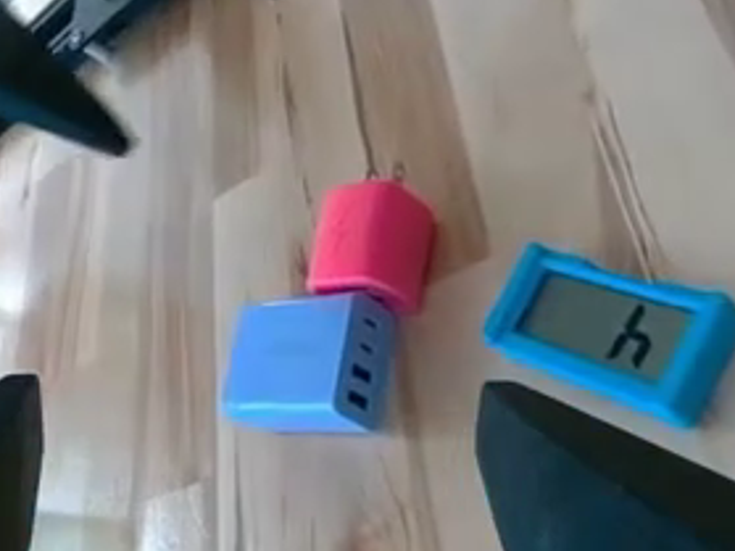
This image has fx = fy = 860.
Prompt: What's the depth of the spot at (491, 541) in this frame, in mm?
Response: 265 mm

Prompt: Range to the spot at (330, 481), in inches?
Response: 12.1 in

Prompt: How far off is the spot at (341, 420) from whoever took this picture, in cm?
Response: 29.3 cm

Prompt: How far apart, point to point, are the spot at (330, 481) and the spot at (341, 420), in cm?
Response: 2.9 cm

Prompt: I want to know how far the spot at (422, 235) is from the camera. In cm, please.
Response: 31.8 cm

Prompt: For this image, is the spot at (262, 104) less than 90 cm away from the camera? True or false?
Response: true

